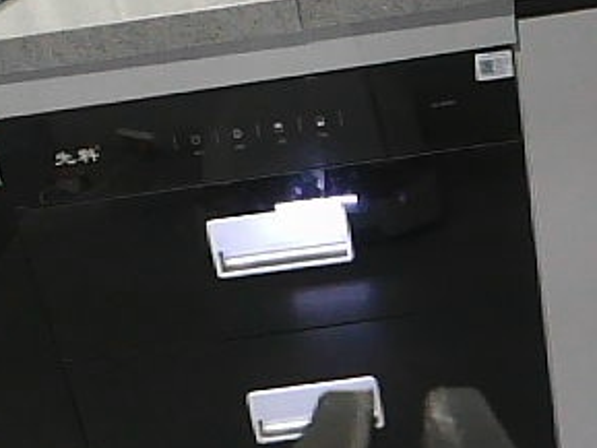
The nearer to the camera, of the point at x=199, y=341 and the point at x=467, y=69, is the point at x=467, y=69.
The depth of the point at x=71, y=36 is 1.106 meters.
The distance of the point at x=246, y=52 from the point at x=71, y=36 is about 0.182 meters.
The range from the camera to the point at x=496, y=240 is 1.175 meters.
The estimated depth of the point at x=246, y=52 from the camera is 1.107 meters.
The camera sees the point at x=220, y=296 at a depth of 1.236 meters.
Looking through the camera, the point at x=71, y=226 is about 1.214 meters away.
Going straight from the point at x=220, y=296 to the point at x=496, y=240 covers 0.335 meters.
